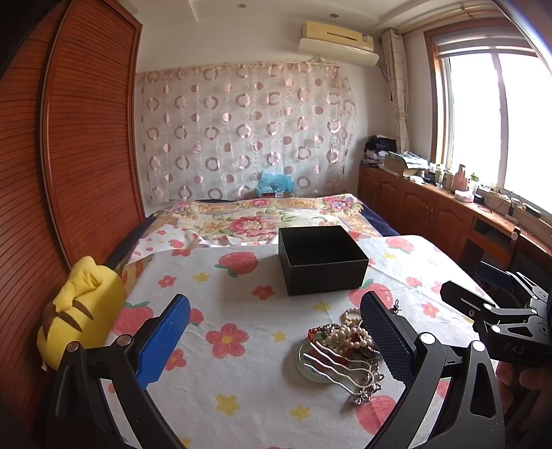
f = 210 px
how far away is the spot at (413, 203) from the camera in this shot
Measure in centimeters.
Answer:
Around 146.3 centimeters.
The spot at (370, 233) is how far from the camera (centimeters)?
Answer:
The spot at (370, 233) sits about 113.0 centimeters away.
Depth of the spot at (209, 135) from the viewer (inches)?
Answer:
The spot at (209, 135) sits about 74.1 inches away.
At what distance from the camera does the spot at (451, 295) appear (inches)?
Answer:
Looks like 4.8 inches.
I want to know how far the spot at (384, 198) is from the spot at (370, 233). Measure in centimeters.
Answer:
About 96.3 centimeters, straight-line.
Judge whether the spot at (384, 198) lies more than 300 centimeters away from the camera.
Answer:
no
